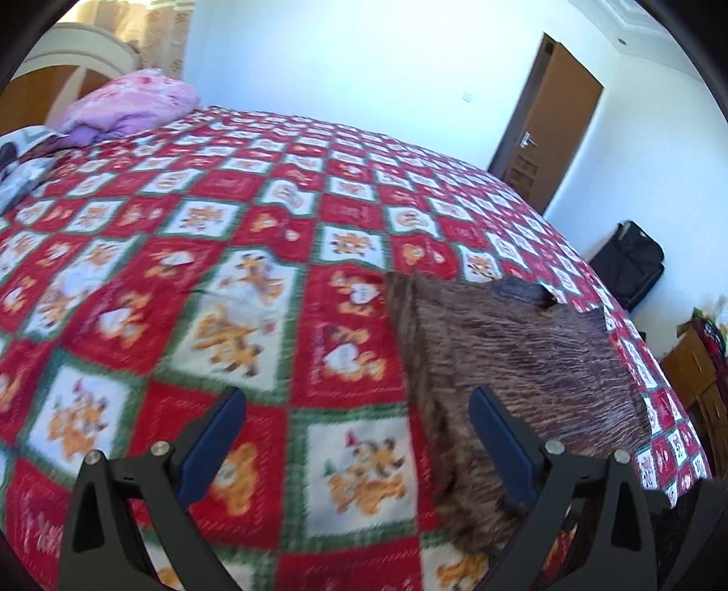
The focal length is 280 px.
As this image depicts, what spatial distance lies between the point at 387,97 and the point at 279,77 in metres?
0.797

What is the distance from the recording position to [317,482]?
0.447ft

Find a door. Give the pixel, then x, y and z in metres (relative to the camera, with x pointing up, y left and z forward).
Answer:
(551, 127), at (1.557, -1.668, 1.545)

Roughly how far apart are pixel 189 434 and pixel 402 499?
13.1 centimetres

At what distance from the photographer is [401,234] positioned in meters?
0.374

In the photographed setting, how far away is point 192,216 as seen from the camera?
0.276 meters

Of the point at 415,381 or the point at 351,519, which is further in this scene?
the point at 415,381

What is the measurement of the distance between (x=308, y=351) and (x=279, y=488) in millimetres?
102

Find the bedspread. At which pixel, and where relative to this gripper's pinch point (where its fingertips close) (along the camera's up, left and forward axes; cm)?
(228, 282), offset (5.8, 10.9, 8.9)

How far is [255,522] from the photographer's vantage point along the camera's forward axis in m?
0.108

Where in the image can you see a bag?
[630,264]

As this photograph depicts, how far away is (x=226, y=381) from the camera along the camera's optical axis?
0.162 metres

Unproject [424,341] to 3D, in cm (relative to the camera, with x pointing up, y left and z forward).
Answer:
(-2.5, -5.4, 21.2)

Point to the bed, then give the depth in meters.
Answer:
[228, 255], 0.245 meters

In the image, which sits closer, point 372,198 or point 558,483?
point 558,483

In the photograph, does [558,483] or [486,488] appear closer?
[558,483]

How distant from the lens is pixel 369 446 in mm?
162

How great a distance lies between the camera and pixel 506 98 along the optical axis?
151.7cm

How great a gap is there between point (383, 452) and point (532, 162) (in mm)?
2580

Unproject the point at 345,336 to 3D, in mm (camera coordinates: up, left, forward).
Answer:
(-21, 9, 224)

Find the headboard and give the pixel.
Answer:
(55, 87)

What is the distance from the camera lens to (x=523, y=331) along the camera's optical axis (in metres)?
0.259

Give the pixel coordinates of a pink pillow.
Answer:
(132,105)
